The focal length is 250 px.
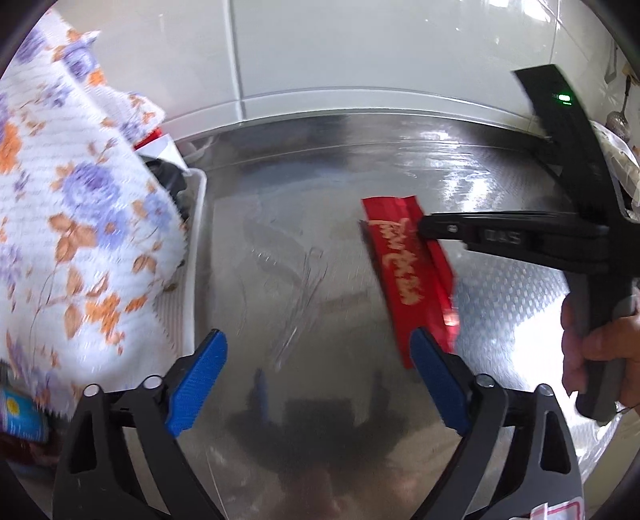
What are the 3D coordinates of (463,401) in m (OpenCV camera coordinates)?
(0.047, 0.045, 0.060)

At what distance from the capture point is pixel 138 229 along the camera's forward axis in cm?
11.5

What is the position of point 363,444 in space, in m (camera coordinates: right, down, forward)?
(0.026, 0.107, 0.115)

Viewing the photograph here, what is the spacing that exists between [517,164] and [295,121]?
16.01 inches

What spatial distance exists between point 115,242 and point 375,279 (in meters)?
0.176

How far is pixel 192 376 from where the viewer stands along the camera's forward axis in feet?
0.260

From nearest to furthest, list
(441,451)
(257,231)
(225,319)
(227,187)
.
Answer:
(441,451) → (225,319) → (257,231) → (227,187)

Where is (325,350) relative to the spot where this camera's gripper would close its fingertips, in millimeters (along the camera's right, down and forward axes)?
(4, 21, 20)

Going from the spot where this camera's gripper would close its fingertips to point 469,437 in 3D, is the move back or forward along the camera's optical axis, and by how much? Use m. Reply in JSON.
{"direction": "back", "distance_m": 0.086}

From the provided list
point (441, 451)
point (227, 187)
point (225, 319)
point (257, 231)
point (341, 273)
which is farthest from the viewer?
point (227, 187)

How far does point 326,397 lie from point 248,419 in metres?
0.050

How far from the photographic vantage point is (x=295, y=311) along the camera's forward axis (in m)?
0.166

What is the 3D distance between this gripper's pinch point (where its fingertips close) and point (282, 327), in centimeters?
3.9

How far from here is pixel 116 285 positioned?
0.338 ft

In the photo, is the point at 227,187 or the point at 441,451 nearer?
the point at 441,451

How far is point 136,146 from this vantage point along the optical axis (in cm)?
17.7

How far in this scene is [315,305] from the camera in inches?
6.66

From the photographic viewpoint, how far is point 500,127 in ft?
1.040

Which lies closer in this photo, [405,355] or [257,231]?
[405,355]

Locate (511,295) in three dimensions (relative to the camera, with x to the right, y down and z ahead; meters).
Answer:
(0.169, 0.028, 0.166)

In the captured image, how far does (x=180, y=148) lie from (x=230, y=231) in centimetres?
14.8

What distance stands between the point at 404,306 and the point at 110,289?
0.180m

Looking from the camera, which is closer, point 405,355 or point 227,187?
point 405,355

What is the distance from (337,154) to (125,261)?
26.0 centimetres

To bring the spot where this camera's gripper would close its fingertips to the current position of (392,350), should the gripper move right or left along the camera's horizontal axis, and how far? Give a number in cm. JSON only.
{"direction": "right", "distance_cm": 4.9}

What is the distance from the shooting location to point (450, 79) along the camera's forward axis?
243mm

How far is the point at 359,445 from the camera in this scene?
0.376 ft
